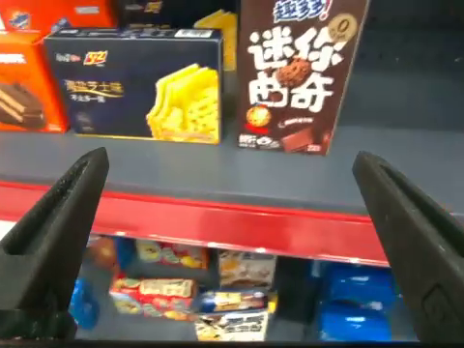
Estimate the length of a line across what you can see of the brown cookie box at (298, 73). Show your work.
True size ≈ 8.8 cm
Opposite edges: (237, 70), (347, 77)
Size in pixels = √((347 − 237)² + (77 − 70)²) = 110 px
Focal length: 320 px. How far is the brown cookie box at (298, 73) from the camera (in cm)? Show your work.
Distance = focal length × true size / size in pixels = 320 × 8.8 / 110 = 25.6 cm
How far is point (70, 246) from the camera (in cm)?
8.9
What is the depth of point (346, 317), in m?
0.460
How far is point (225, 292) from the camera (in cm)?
47.5
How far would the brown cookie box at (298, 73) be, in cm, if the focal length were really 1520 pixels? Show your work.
Distance = focal length × true size / size in pixels = 1520 × 8.8 / 110 = 121.6 cm
